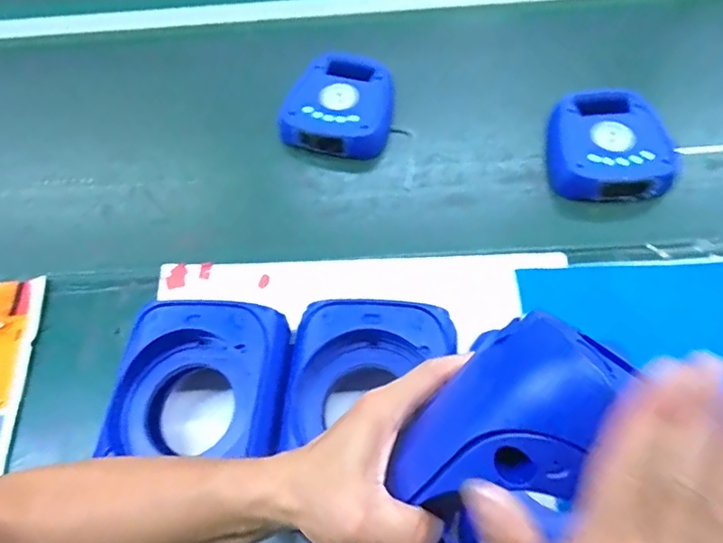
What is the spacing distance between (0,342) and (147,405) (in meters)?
0.245

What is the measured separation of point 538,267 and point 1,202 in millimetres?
751

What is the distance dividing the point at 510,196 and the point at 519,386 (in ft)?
1.713

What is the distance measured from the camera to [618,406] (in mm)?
206

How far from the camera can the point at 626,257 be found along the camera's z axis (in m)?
0.660

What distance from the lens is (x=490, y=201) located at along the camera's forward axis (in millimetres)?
729

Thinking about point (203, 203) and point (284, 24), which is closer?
point (203, 203)

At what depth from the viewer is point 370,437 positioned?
0.931 ft

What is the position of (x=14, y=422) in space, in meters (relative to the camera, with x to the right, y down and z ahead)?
(-0.395, 0.172, 0.606)

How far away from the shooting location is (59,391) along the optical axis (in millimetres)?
625

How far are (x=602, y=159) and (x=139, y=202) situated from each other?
645mm

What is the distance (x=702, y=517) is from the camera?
0.647ft

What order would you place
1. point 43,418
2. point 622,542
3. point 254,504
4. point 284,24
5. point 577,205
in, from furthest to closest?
point 284,24 > point 577,205 > point 43,418 > point 254,504 > point 622,542

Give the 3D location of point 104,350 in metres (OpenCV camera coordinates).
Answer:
(-0.313, 0.096, 0.647)

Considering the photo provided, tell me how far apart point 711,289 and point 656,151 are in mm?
190

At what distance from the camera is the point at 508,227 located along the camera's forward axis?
727 mm

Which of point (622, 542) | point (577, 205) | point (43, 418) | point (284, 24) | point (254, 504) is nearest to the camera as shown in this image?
point (622, 542)

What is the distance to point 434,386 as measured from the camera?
298 millimetres

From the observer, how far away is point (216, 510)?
0.293 meters

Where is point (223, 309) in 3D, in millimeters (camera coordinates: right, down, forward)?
(-143, 40, 550)

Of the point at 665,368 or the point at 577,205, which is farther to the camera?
the point at 577,205

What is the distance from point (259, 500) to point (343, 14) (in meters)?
0.865

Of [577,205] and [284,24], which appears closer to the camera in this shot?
[577,205]
